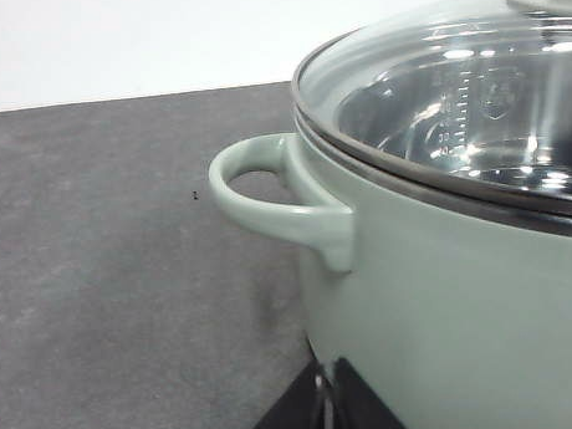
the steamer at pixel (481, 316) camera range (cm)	15.4
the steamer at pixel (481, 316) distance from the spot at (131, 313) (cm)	24.5
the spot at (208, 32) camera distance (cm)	69.5
